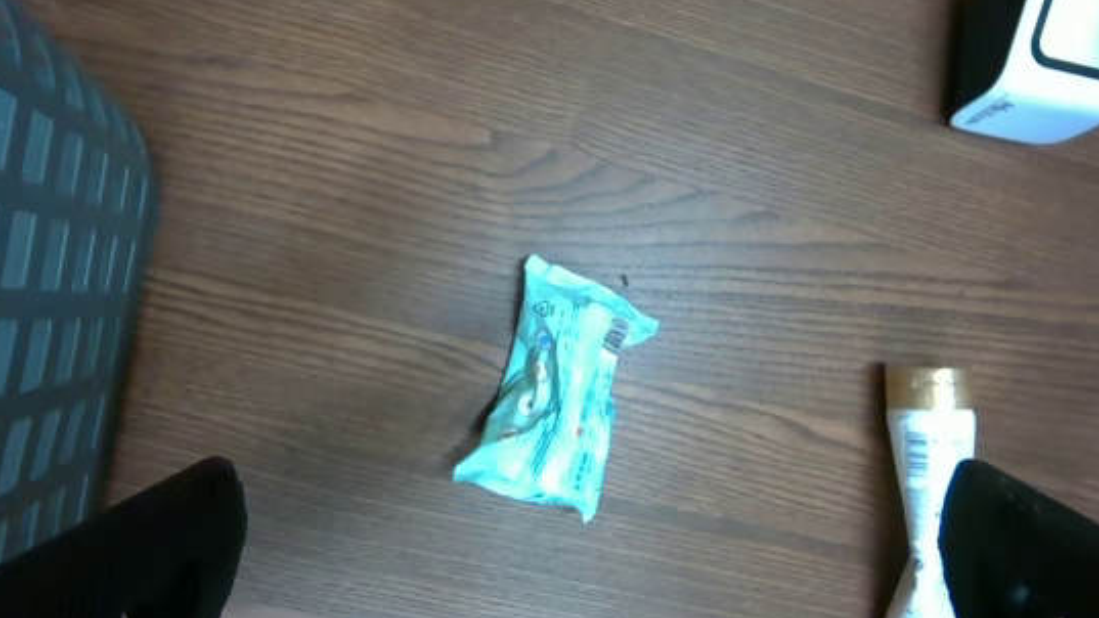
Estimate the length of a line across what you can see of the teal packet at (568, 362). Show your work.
Physical size: about 12.4 cm
Opposite edges: (521, 501), (595, 284)
Size in pixels = sqrt((595 - 521)^2 + (501 - 284)^2) = 229 px
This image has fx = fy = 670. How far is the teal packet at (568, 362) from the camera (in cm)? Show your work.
Depth = focal length * physical size / size in pixels = 670 * 12.4 / 229 = 36.3 cm
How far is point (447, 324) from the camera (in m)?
0.378
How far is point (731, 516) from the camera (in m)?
0.398
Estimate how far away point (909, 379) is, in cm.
40.7
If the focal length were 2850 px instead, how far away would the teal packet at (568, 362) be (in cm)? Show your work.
Depth = focal length * physical size / size in pixels = 2850 * 12.4 / 229 = 154.3 cm
